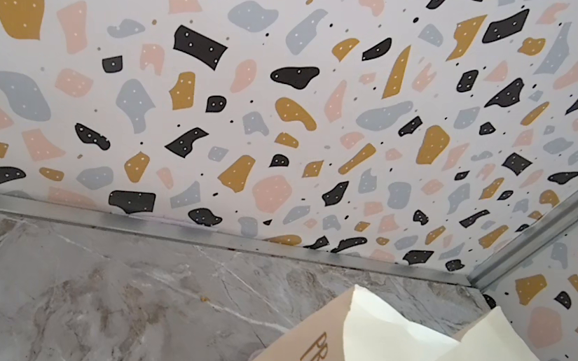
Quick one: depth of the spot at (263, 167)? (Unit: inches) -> approx. 22.7 inches
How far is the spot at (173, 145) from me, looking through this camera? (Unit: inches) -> approx. 19.9 inches
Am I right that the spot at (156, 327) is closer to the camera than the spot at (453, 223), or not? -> yes
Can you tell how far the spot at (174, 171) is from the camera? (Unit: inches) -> approx. 20.8 inches
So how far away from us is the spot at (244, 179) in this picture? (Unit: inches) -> approx. 22.8 inches
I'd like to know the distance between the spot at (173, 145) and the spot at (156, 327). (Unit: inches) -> approx. 7.2 inches
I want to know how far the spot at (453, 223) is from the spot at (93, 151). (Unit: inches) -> approx. 22.3 inches
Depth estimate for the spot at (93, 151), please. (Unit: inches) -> approx. 18.4 inches
